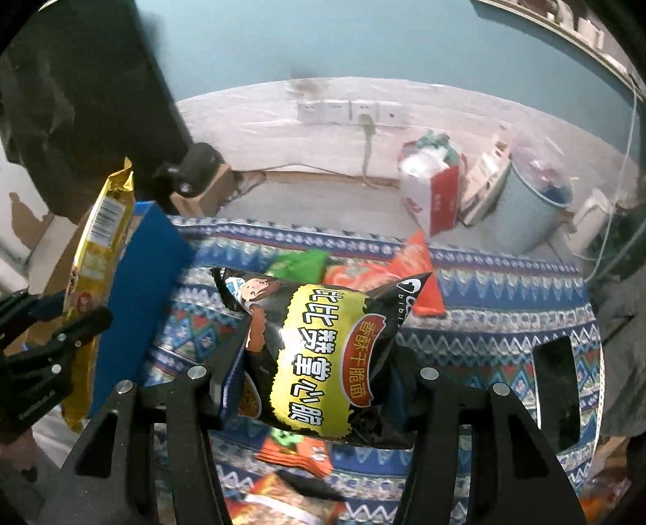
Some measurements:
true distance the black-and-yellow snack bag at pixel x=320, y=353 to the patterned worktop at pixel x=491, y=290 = 28.7 centimetres
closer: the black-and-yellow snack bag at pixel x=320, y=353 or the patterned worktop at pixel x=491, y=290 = the black-and-yellow snack bag
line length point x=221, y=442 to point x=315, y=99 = 85.0 centimetres
